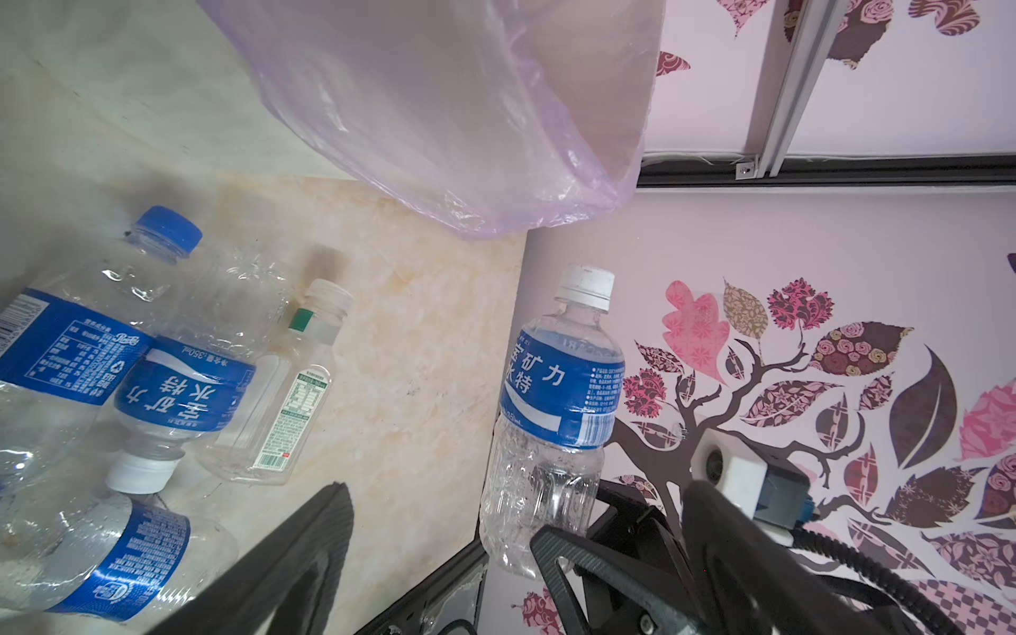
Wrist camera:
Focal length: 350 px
The estimated width of the blue-labelled bottle at column 566, row 360 is 6.0 cm.
In terms of distance to the camera, between the blue-labelled bottle at column 566, row 360 and the small bottle at column 252, row 453 the larger belongs to the small bottle.
